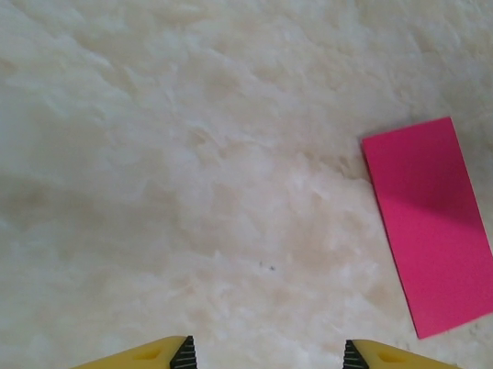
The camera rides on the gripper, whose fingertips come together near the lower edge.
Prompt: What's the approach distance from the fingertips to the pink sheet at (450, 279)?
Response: 21.6 cm.

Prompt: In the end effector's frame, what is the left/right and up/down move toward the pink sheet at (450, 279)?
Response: Right 17.2 cm, down 12.6 cm.

